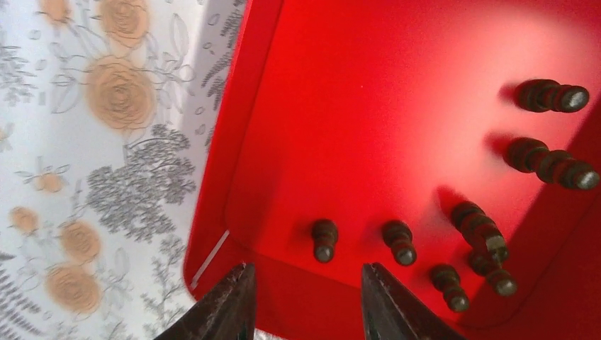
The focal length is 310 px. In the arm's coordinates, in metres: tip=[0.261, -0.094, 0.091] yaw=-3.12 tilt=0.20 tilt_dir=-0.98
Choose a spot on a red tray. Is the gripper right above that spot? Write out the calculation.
Red tray: at (370, 116)
Going straight down, the gripper lands at: (322, 192)
Offset right in the image ≈ 0.024 m
Offset up in the image ≈ 0.041 m
Image right, in the arm's axes = (cos(yaw), sin(yaw)) = (cos(-3.12), sin(-3.12)) = (-1.000, -0.022)
Image up, in the arm's axes = (-sin(yaw), cos(yaw)) = (0.022, -1.000)
Move = offset right · image right + offset up · image up = 0.024 · (-1.000, -0.022) + 0.041 · (0.022, -1.000) = (-0.023, -0.042) m
Target = tip + move = (0.261, -0.094) + (-0.023, -0.042) = (0.238, -0.136) m
Length of the move = √((-0.023)² + (-0.042)²) = 0.048 m
Lined up (within 0.02 m)? 0.048 ≥ 0.02, so no
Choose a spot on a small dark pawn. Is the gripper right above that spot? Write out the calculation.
Small dark pawn: at (543, 95)
Going straight down, the gripper lands at: (322, 192)
Offset right in the image ≈ 0.099 m
Offset up in the image ≈ 0.051 m
Image right, in the arm's axes = (cos(yaw), sin(yaw)) = (cos(-3.12), sin(-3.12)) = (-1.000, -0.022)
Image up, in the arm's axes = (-sin(yaw), cos(yaw)) = (0.022, -1.000)
Move = offset right · image right + offset up · image up = 0.099 · (-1.000, -0.022) + 0.051 · (0.022, -1.000) = (-0.098, -0.053) m
Target = tip + move = (0.261, -0.094) + (-0.098, -0.053) = (0.163, -0.147) m
Length of the move = √((-0.098)² + (-0.053)²) = 0.111 m
Lined up (within 0.02 m)? 0.111 ≥ 0.02, so no
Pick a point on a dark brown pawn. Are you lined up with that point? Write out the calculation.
Dark brown pawn: at (397, 235)
Going straight down, the gripper lands at: (322, 192)
Offset right in the image ≈ 0.040 m
Offset up in the image ≈ -0.020 m
Image right, in the arm's axes = (cos(yaw), sin(yaw)) = (cos(-3.12), sin(-3.12)) = (-1.000, -0.022)
Image up, in the arm's axes = (-sin(yaw), cos(yaw)) = (0.022, -1.000)
Move = offset right · image right + offset up · image up = 0.040 · (-1.000, -0.022) + (-0.020) · (0.022, -1.000) = (-0.040, 0.019) m
Target = tip + move = (0.261, -0.094) + (-0.040, 0.019) = (0.221, -0.075) m
Length of the move = √((-0.040)² + 0.019²) = 0.044 m
Lined up (within 0.02 m)? 0.044 ≥ 0.02, so no
